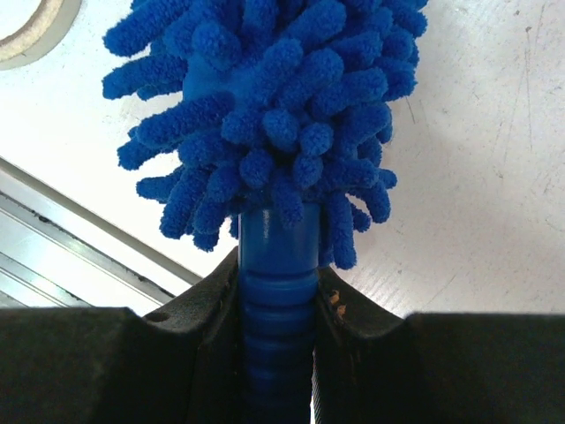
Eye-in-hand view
Check whether pixel column 36, row 78 lies at a greater depth than pixel column 273, row 124.
Answer: Yes.
At what distance from the camera does pixel column 175, row 76 appear?
Answer: It's 0.090 m away.
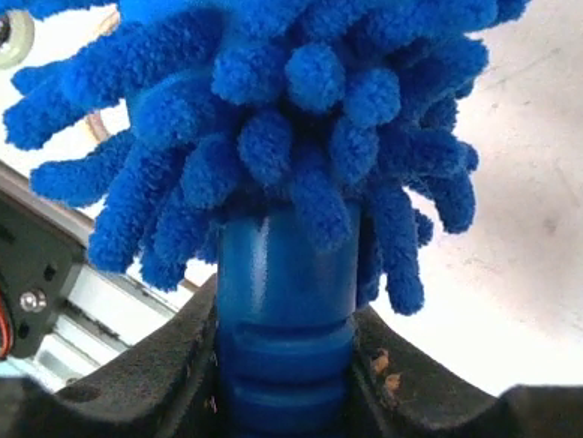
Check whether pixel column 573, row 303 lies at a greater depth than pixel column 322, row 201.
Answer: Yes.
At what distance from the camera does pixel column 538, row 273 appear?
Answer: It's 0.247 m away.
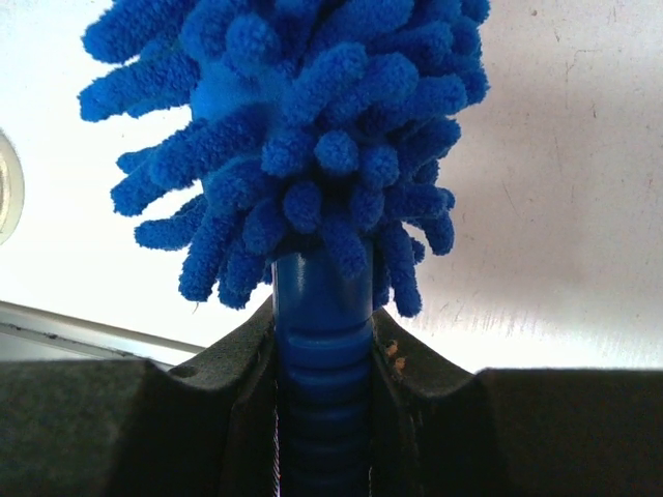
Check whether pixel column 578, row 151 lies at a greater depth than pixel column 244, row 232.
Answer: Yes.
At what distance from the camera does pixel column 235, row 65 appear?
Answer: It's 0.078 m away.
